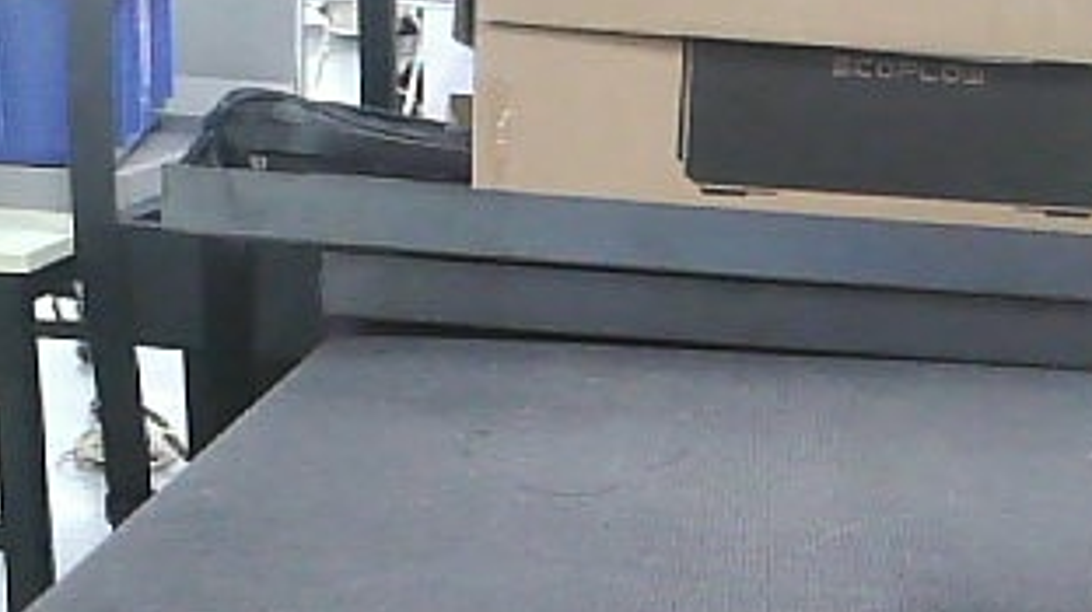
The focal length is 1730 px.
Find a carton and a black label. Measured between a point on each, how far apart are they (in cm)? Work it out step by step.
Carton: pixel (838, 1), depth ≈ 91.1 cm
Black label: pixel (813, 120), depth ≈ 92.9 cm
Gap in the image plane ≈ 5.9 cm
Depth gap = 92.9 − 91.1 = 1.8 cm
Total distance = √(gap in the image plane² + depth gap²) = √(5.9² + 1.8²) = 6.2 cm
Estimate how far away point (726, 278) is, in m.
0.940
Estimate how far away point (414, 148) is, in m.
1.247
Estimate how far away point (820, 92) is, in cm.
92.5
